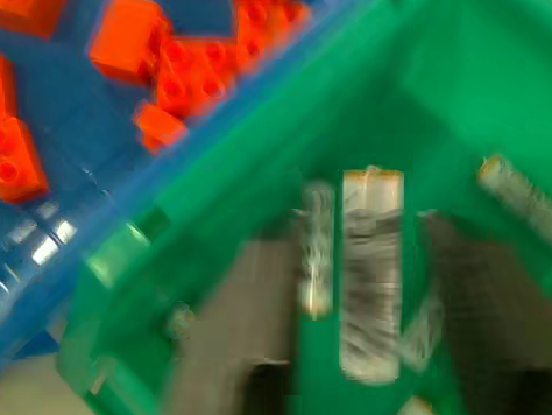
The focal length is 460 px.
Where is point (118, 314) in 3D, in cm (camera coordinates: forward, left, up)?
(12.3, 4.1, -2.8)

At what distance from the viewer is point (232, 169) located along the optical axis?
12.1 centimetres

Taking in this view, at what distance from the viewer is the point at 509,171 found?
0.19 meters

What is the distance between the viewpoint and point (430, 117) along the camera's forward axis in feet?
0.67

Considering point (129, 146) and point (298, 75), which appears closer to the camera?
point (298, 75)

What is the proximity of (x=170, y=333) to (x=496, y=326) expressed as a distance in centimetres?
12.5

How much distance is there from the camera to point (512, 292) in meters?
0.07

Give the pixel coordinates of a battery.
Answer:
(370,274)

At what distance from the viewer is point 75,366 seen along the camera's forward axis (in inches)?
5.17

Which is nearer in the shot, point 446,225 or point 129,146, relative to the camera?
point 446,225

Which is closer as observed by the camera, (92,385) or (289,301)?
(289,301)

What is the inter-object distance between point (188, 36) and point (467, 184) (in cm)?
14.2

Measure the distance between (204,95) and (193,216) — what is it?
87 mm

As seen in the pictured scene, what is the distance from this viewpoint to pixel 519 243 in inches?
7.59

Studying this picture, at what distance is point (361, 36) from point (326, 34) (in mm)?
10

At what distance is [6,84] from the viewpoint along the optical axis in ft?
0.64

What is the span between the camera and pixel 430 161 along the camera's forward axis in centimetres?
19.9

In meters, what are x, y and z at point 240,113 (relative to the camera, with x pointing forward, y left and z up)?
(0.122, 0.009, 0.025)
